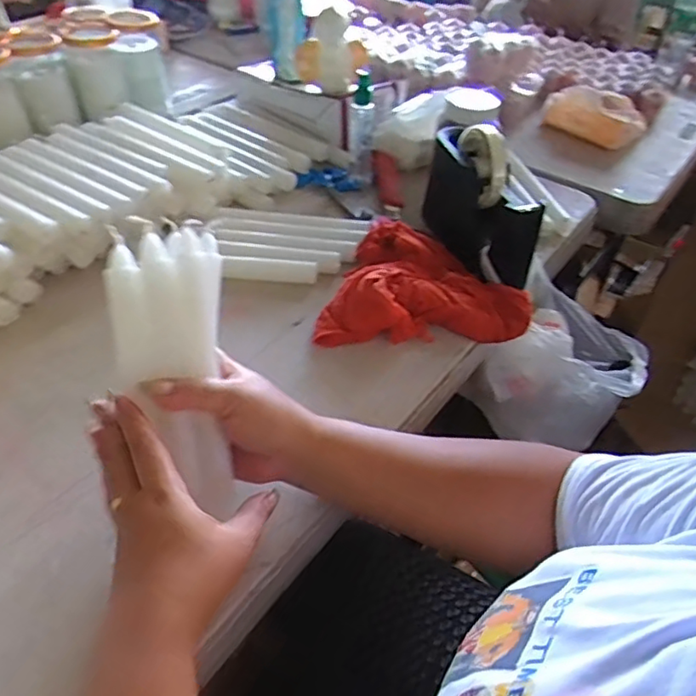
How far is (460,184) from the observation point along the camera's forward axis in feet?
2.079

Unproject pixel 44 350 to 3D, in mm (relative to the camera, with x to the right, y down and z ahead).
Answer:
(-284, 2, 546)

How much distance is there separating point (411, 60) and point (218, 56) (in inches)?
16.28

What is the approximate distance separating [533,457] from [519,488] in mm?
34

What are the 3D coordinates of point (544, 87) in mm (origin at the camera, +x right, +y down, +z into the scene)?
(342, -455, 1017)

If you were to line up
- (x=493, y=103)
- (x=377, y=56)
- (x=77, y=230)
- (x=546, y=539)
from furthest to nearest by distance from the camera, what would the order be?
(x=377, y=56)
(x=493, y=103)
(x=77, y=230)
(x=546, y=539)

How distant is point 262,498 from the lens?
0.375 m

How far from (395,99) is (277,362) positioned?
0.511 metres

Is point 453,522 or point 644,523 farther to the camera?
point 453,522

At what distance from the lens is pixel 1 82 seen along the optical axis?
0.742 meters

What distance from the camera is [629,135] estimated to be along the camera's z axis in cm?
93.4

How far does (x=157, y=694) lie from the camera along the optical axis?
273 mm

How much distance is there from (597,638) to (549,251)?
1.798ft

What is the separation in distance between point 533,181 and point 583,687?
27.69 inches

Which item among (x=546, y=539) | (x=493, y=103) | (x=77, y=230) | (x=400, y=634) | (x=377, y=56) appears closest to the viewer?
(x=546, y=539)

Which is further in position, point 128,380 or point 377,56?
point 377,56

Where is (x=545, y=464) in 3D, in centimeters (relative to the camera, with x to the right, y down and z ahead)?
(14.0, 8.2, 41.2)

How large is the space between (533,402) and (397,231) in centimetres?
23.5

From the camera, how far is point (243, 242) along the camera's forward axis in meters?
0.628

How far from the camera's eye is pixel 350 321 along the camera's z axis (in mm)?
547

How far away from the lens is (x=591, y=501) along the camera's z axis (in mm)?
358

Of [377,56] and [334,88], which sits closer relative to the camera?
[334,88]

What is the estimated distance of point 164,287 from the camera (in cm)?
39.0
